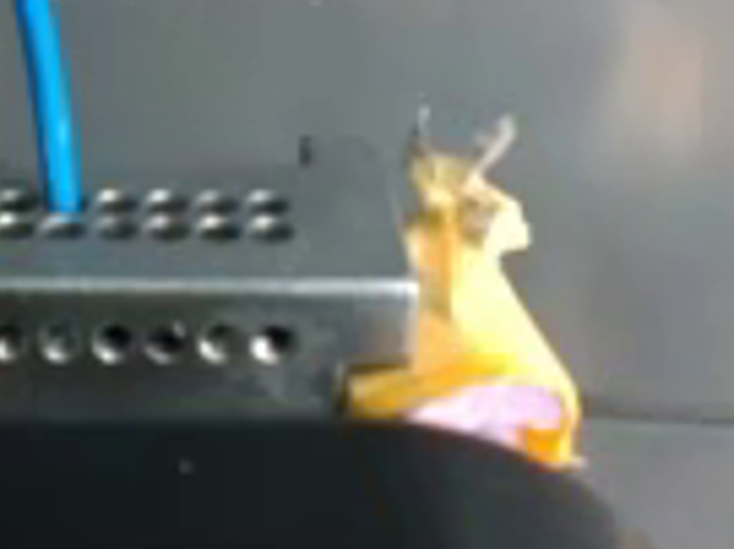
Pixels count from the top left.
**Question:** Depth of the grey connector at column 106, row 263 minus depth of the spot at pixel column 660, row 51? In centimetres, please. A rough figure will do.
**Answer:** Something like -12 centimetres.

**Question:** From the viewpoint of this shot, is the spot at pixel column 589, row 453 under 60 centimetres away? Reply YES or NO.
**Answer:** YES

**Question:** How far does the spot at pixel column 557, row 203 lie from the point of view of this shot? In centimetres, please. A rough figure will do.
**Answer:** Looks like 25 centimetres.

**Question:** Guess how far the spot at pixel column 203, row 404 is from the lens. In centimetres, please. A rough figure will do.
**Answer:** About 12 centimetres from the camera.

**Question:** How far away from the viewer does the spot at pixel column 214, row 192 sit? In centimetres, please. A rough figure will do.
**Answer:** The spot at pixel column 214, row 192 sits about 13 centimetres away.

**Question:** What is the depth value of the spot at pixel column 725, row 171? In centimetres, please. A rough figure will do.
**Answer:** The depth is 24 centimetres.

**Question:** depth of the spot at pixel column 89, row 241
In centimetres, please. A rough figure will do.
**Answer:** Looks like 12 centimetres.

